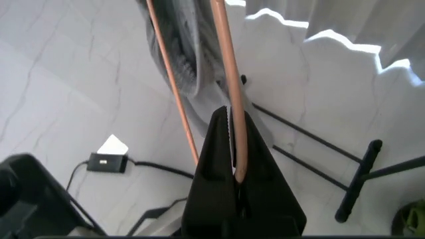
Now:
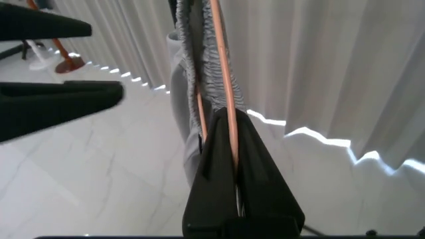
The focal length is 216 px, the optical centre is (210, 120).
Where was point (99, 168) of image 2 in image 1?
[107, 77]
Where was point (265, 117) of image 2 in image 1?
[285, 18]
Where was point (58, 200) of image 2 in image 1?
[74, 107]
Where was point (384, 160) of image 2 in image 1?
[414, 69]
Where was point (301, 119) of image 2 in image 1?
[327, 20]
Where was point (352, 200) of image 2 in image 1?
[365, 111]
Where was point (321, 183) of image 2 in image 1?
[336, 93]
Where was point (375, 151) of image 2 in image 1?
[407, 60]
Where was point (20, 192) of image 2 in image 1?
[38, 99]
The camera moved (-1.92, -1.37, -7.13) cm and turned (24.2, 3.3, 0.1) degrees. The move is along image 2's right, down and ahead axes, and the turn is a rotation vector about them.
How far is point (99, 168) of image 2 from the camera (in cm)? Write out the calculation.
In image 1: (107, 77)
Lens distortion: small
Without the rotation = (107, 77) rotated by (-24.2, -3.3, -0.1) degrees = (90, 170)
Shift in x = 90 - 99 = -9 px, too small to triangulate
Estimated depth ≈ 149.9 cm
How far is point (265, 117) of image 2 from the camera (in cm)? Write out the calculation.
In image 1: (285, 18)
Lens distortion: small
Without the rotation = (285, 18) rotated by (-24.2, -3.3, -0.1) degrees = (265, 117)
Shift in x = 265 - 265 = 0 px, too small to triangulate
Estimated depth ≈ 158.0 cm
